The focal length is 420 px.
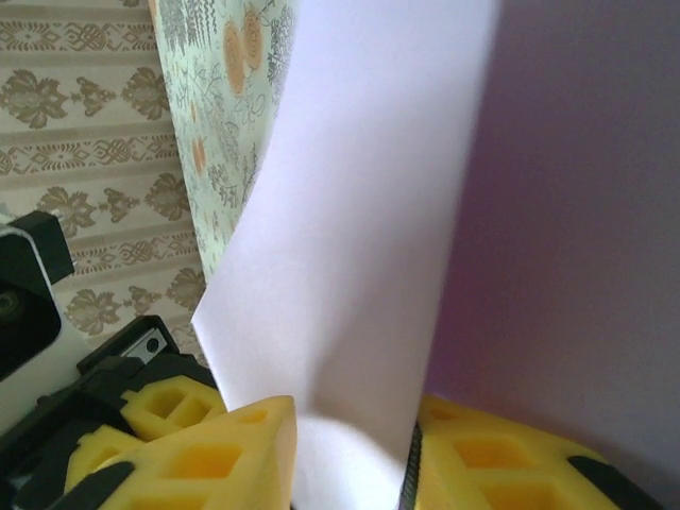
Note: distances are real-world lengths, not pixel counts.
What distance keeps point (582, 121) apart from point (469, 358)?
6.4 centimetres

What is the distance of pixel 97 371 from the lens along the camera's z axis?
0.472 ft

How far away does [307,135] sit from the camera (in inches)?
5.22

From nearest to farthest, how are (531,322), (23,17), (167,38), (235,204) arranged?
(531,322)
(235,204)
(167,38)
(23,17)

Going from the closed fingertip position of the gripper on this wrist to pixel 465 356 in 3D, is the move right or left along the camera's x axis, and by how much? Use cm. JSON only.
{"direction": "right", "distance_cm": 3.1}

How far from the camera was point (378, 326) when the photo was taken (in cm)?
10.4

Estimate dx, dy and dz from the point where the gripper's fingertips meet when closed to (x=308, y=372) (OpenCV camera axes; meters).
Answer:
(-0.010, -0.004, 0.017)

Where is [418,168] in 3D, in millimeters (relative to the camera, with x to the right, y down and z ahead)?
(18, -21, 102)

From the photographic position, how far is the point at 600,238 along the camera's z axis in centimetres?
7.0

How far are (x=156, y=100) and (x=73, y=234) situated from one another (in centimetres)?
21.3

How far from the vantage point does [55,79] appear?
1.674 ft

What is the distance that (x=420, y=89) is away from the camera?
0.323 ft

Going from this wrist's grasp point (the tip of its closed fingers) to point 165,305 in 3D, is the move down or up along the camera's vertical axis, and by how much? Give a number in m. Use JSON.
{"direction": "down", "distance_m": 0.040}

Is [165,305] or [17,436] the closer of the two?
[17,436]

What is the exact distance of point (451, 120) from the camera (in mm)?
92

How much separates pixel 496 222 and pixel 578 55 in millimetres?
35

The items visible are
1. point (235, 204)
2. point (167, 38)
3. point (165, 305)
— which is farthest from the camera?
point (165, 305)

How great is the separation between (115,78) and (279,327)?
56.3 centimetres

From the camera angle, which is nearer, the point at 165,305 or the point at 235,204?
the point at 235,204

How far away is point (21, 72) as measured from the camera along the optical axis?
1.620 ft

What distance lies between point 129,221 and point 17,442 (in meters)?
0.51

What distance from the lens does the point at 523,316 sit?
0.09 meters

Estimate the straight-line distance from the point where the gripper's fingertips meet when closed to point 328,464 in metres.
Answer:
0.02

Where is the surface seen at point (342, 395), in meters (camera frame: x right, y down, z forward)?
(0.000, 0.035, 0.102)

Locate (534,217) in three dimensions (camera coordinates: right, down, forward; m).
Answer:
(0.038, -0.007, 0.081)

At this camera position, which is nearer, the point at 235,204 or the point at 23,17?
the point at 235,204

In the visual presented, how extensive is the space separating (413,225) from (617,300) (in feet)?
0.15
